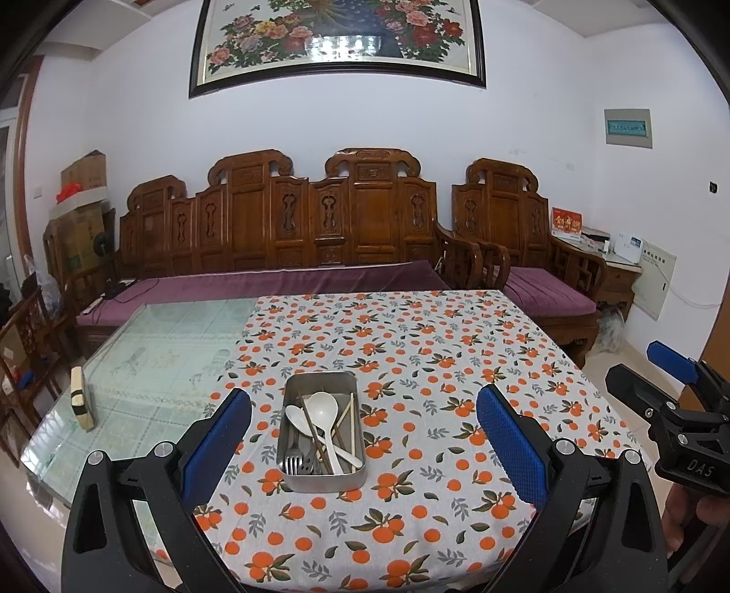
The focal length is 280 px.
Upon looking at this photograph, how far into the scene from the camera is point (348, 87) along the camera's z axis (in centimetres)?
120.5

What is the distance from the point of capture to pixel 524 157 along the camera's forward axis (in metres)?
1.385

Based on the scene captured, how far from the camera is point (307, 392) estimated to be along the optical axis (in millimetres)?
499

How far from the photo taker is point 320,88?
3.926 ft

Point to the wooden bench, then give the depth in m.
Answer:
(283, 227), 1.454 m

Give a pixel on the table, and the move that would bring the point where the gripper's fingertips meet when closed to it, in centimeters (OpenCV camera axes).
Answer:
(410, 329), offset (12.1, 1.4, 59.5)

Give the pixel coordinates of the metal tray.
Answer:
(319,475)

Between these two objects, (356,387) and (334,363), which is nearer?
(356,387)

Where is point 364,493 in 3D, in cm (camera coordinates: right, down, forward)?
(0.0, 25.6, 33.4)

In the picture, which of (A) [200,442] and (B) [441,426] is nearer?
(A) [200,442]

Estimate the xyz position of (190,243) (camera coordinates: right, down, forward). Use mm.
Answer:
(-1058, -404, 1432)

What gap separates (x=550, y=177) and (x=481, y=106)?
0.651 metres

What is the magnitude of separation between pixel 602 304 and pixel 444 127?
1.424 m

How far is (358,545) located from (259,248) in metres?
1.482

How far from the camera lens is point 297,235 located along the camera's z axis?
146.8 cm

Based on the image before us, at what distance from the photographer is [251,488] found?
32.6 cm

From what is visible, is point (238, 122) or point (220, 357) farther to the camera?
point (238, 122)

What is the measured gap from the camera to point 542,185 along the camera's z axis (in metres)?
1.441

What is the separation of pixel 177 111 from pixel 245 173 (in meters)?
0.739

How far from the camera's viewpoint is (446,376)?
559 mm
